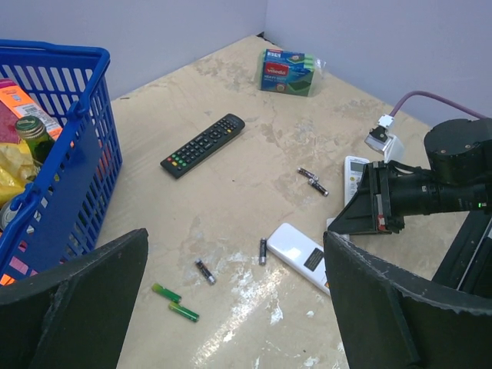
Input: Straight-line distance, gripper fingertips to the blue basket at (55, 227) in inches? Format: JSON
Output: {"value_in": 10.7}
